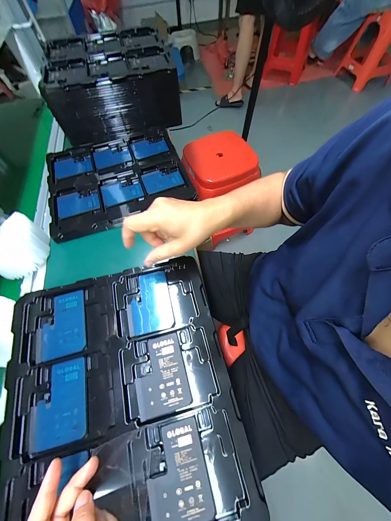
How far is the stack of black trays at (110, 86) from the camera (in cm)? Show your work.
Edges: (40, 93), (177, 72)
Real size ≈ 39.0 cm
Apparent size = √((177 − 40)² + (93 − 72)²) = 139 px
Focal length ≈ 200 px
Distance from the camera = focal length × real size ÷ apparent size = 200 × 39.0 ÷ 139 = 56.1 cm
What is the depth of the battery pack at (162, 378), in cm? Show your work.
Edges: (150, 339), (167, 414)
Real size ≈ 10.2 cm
Apparent size = √((167 − 150)² + (414 − 339)²) = 77 px
Distance from the camera = focal length × real size ÷ apparent size = 200 × 10.2 ÷ 77 = 26.5 cm
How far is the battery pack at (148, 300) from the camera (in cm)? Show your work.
Edges: (141, 274), (153, 333)
Real size ≈ 9.2 cm
Apparent size = √((153 − 141)² + (333 − 274)²) = 60 px
Distance from the camera = focal length × real size ÷ apparent size = 200 × 9.2 ÷ 60 = 30.7 cm
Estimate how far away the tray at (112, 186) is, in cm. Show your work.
Edges: (50, 226), (195, 189)
Real size ≈ 36.1 cm
Apparent size = √((195 − 50)² + (226 − 189)²) = 150 px
Distance from the camera = focal length × real size ÷ apparent size = 200 × 36.1 ÷ 150 = 48.1 cm
